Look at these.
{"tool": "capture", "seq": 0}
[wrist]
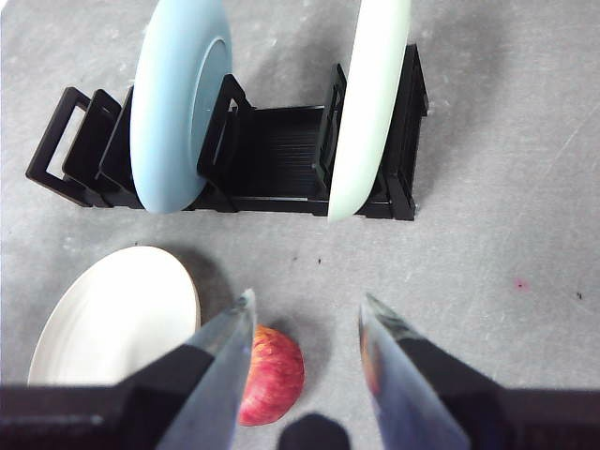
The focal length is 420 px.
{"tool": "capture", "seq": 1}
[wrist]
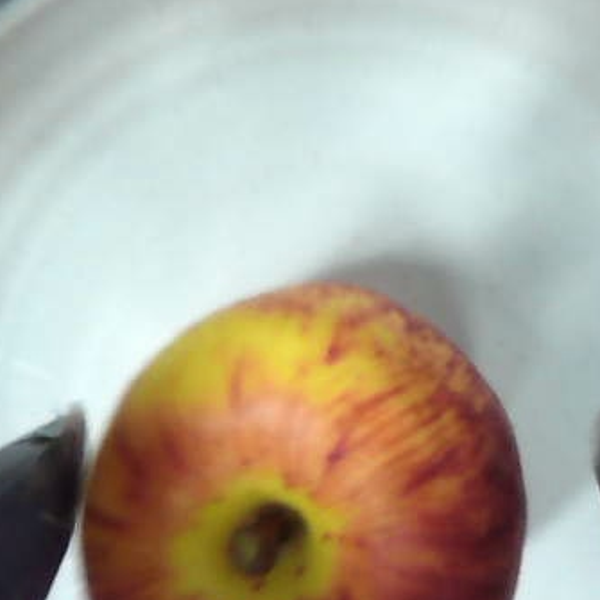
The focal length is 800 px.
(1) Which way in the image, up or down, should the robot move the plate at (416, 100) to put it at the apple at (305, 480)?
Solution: Down.
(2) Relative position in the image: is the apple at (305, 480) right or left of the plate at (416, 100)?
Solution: Left.
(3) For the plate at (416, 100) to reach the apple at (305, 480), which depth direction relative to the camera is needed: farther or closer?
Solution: Closer.
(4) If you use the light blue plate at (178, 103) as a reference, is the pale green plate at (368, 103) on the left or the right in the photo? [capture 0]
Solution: Right.
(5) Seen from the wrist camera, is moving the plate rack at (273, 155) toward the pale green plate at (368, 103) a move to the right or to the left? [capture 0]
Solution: Right.
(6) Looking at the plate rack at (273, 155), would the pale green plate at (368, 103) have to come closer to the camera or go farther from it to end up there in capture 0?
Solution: Farther.
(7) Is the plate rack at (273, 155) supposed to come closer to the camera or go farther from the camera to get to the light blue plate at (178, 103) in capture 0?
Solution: Closer.
